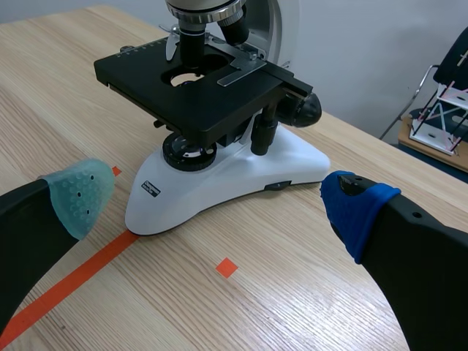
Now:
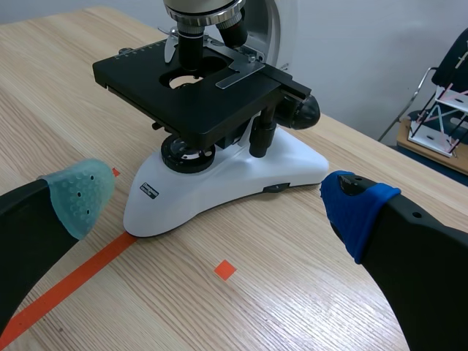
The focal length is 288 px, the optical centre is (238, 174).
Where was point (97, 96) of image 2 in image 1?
[98, 94]
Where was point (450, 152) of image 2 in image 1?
[451, 150]
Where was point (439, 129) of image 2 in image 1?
[440, 127]
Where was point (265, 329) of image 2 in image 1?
[267, 327]
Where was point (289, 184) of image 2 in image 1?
[290, 182]
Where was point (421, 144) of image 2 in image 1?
[423, 142]
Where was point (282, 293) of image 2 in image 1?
[284, 291]
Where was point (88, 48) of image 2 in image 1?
[89, 47]
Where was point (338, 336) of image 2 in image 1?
[339, 334]
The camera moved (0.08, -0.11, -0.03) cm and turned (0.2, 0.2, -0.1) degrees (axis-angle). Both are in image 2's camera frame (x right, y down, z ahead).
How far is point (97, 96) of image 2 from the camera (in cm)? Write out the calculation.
In image 1: (98, 94)
Lens distortion: small
With the camera's turn undone = (98, 94) rotated by (-0.2, -0.2, 0.1) degrees = (97, 95)
Parallax in y = 95 - 96 = -1 px, too small to triangulate
Estimated depth ≈ 53.0 cm
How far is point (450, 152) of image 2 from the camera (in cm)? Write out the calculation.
In image 1: (451, 150)
Lens distortion: small
With the camera's turn undone = (451, 150) rotated by (-0.2, -0.2, 0.1) degrees = (449, 151)
Parallax in x = 449 - 450 = -1 px, too small to triangulate
Estimated depth ≈ 101.5 cm
